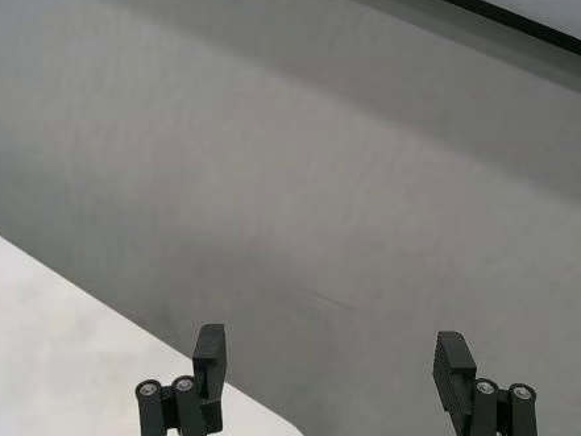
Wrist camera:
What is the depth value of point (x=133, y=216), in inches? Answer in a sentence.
The camera is separated from point (x=133, y=216) by 25.8 inches.
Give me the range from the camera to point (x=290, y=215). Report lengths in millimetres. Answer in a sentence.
Point (x=290, y=215) has a depth from the camera of 575 millimetres.
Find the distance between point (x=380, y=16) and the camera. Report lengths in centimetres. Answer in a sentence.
From where the picture was taken, point (x=380, y=16) is about 46.7 centimetres away.
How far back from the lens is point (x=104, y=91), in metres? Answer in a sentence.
The camera is separated from point (x=104, y=91) by 0.604 metres.
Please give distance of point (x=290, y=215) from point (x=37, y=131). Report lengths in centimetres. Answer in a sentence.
Point (x=37, y=131) lies at a distance from point (x=290, y=215) of about 35.3 centimetres.
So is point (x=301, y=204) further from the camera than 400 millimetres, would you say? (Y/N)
Y
